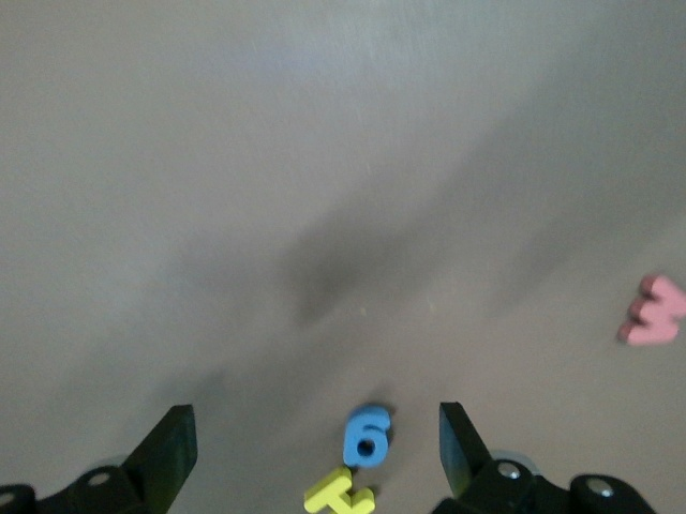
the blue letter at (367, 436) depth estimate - 0.22 m
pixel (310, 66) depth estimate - 0.19 m
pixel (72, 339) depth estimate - 0.22 m
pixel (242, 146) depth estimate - 0.19 m
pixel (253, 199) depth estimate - 0.20 m
